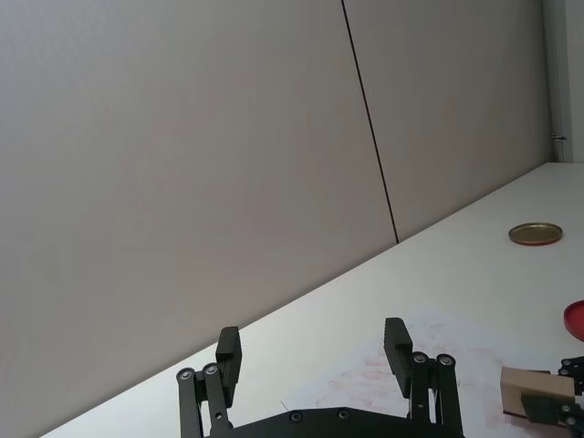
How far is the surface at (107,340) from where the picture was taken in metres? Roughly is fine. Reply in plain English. Along the camera's viewing axis, the surface at (107,340) is 0.41 meters out.
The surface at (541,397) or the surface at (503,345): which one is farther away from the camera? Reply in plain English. Of the surface at (541,397) and the surface at (503,345), the more distant from the viewpoint is the surface at (503,345).
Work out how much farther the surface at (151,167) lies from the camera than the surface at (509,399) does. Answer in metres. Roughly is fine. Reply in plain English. In this image, the surface at (151,167) is behind the surface at (509,399) by roughly 0.16 meters.
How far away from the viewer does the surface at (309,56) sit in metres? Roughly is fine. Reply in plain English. From where the picture was taken, the surface at (309,56) is about 0.49 meters away.
